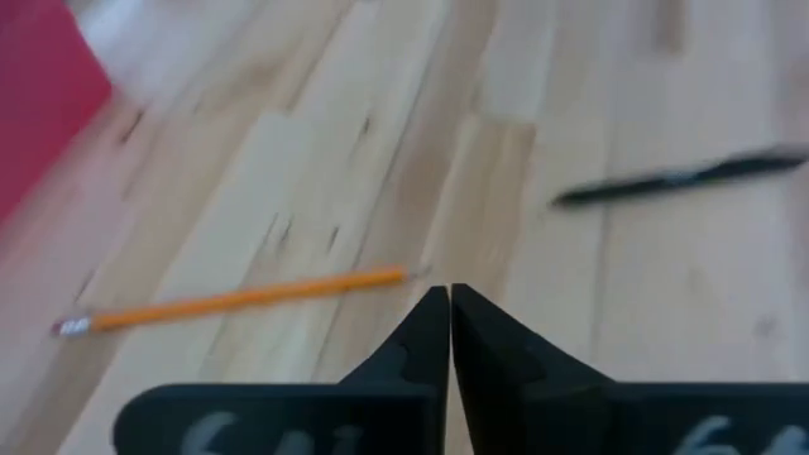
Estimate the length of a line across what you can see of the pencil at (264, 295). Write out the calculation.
Real size ~ 18.3 cm
Opposite edges: (52, 330), (409, 272)
Apparent size = sqrt((409 - 52)**2 + (330 - 272)**2) = 362 px
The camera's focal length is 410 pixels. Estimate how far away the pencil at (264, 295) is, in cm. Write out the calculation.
Depth = focal length * real size / apparent size = 410 * 18.3 / 362 = 20.7 cm
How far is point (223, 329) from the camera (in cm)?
20.1
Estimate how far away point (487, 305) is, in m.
0.091
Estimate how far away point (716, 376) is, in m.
0.179
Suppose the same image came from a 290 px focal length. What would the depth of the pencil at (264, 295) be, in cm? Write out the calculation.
Depth = focal length * real size / apparent size = 290 * 18.3 / 362 = 14.7 cm
